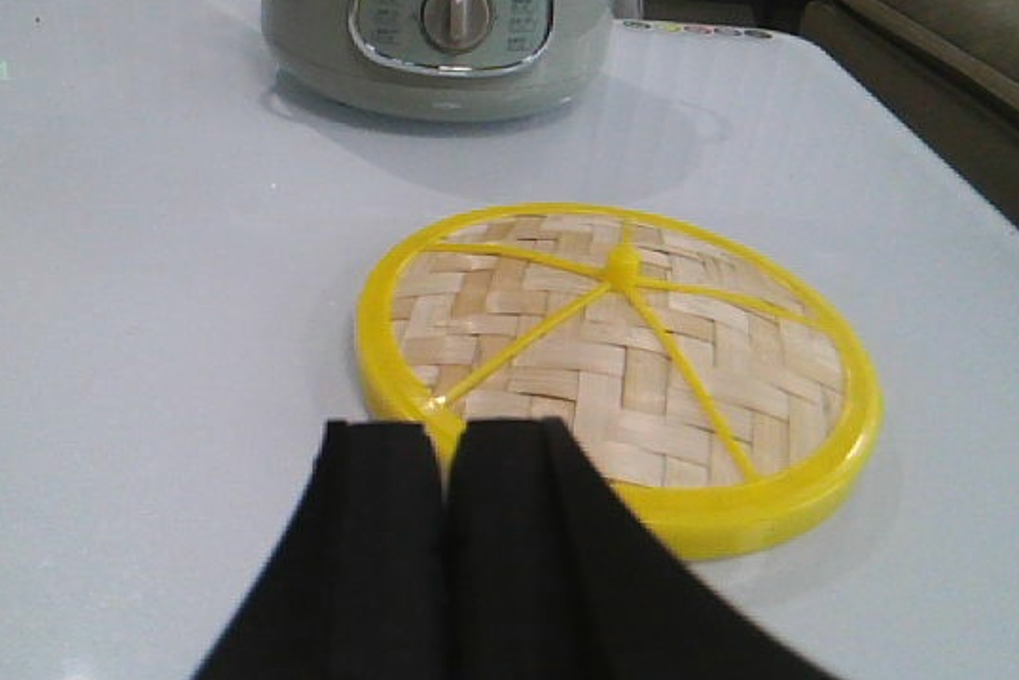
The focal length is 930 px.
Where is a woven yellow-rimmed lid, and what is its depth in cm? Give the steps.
Position in the image: (709, 381)
Edges: (376, 269), (864, 460)
Size in the image = √((864 - 376)² + (460 - 269)²) = 524 px
True size ≈ 21.3 cm
Depth = focal length × true size / size in the image = 930 × 21.3 / 524 = 37.8 cm
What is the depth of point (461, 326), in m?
0.379
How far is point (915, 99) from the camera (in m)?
1.323
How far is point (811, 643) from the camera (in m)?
0.297
